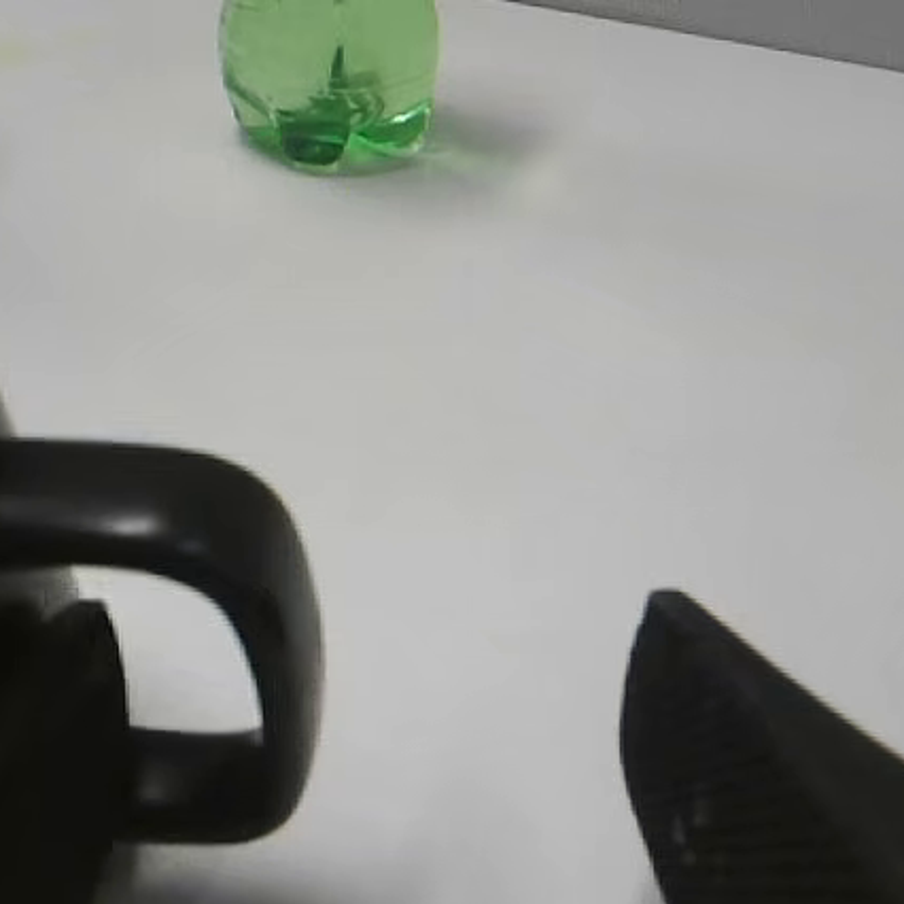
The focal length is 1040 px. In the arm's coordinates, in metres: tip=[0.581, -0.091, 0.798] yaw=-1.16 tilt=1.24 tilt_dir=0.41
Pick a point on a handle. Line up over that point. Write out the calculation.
Handle: pixel (238, 576)
Spot straight below the gripper: (378, 834)
Offset right in the picture ≈ -0.012 m
Offset up in the picture ≈ -0.010 m (measured in the arm's xy plane; from this camera angle, the point appears above the landing spot)
Picture right, in the arm's axes = (cos(yaw), sin(yaw)) = (cos(-1.16), sin(-1.16)) = (0.399, -0.917)
Picture up, in the arm's axes = (-sin(yaw), cos(yaw)) = (0.917, 0.399)
Move = offset right × picture right + offset up × picture up = -0.012 × (0.399, -0.917) + (-0.010) × (0.917, 0.399) = (-0.014, 0.007) m
New position = tip + move = (0.581, -0.091) + (-0.014, 0.007) = (0.567, -0.084) m
Length of the move = √((-0.014)² + 0.007²) = 0.016 m
Lined up already (within 0.02 m)? 0.016 < 0.02, so yes
